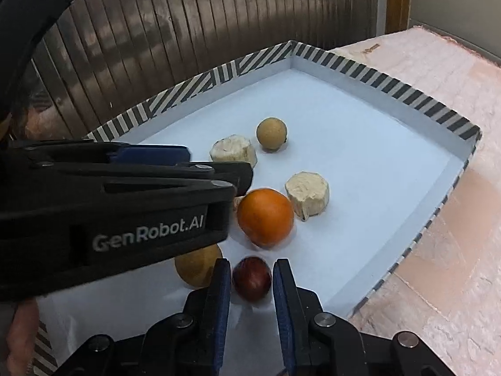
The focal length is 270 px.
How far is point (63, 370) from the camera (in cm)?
5.1
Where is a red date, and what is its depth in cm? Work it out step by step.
Pixel: (252, 278)
Opposite edges: (252, 256), (252, 304)
Size in the image = 304 − 256 = 48 px
Actual size ≈ 2.4 cm
Depth = focal length × actual size / size in the image = 270 × 2.4 / 48 = 13.5 cm
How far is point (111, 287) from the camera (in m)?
0.151
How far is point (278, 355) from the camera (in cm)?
11.7
